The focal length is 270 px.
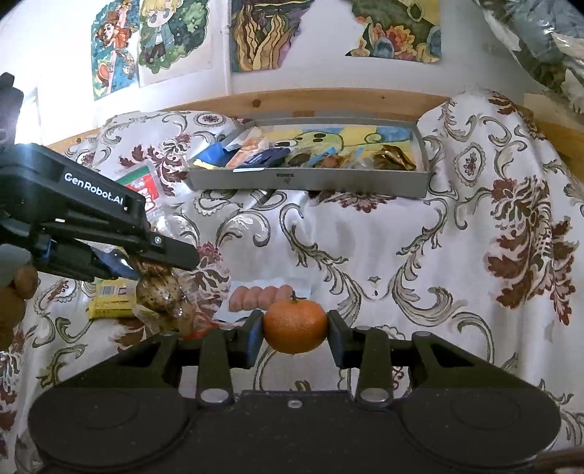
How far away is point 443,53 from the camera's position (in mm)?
452

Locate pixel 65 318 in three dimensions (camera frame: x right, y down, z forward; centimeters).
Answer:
(-26.7, 7.7, 22.6)

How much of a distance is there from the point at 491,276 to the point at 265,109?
21.85 inches

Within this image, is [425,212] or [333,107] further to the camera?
[333,107]

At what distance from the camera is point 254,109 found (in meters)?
0.562

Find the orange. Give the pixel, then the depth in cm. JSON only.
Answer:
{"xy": [295, 326], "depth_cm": 11.7}

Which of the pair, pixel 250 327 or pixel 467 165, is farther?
pixel 467 165

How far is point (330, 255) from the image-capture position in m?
0.289

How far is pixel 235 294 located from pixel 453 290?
0.700ft

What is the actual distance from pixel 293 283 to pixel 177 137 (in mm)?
386

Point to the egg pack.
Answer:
[160, 288]

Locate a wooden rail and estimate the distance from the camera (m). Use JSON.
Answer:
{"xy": [328, 100], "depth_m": 0.526}

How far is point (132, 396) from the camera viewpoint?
0.161 feet

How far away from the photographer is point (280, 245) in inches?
11.66

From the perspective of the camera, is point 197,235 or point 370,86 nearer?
point 197,235

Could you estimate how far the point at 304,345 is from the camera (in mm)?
118

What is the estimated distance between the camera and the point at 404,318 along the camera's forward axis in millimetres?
214

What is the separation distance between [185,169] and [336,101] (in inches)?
13.70

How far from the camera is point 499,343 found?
158 millimetres

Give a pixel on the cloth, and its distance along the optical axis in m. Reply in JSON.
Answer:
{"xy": [383, 247], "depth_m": 0.280}

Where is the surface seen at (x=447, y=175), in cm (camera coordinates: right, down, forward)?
(20.8, -10.4, 32.1)
